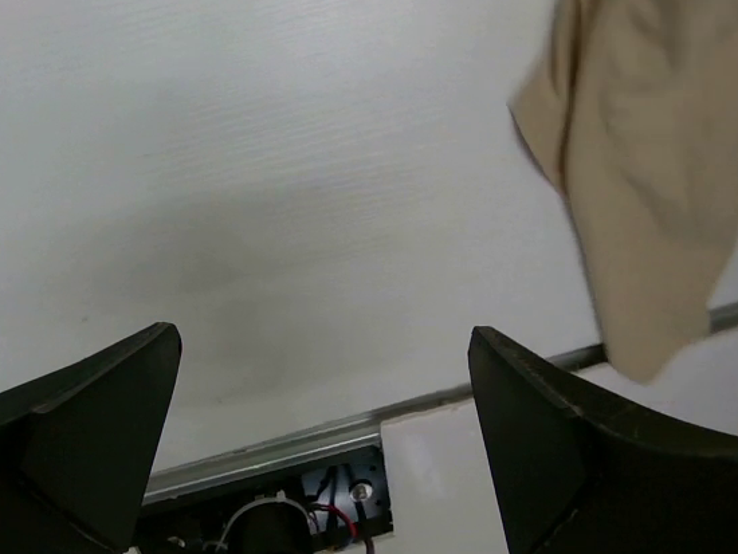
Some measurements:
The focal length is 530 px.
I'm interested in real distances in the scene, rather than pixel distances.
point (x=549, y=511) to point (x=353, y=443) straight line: 32.8 centimetres.
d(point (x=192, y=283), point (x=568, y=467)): 27.9 centimetres.
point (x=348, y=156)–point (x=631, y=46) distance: 18.6 centimetres.
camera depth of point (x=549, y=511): 9.4 centimetres.
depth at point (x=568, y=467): 8.6 centimetres.
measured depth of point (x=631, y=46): 32.8 centimetres.
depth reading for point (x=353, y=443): 40.7 centimetres.
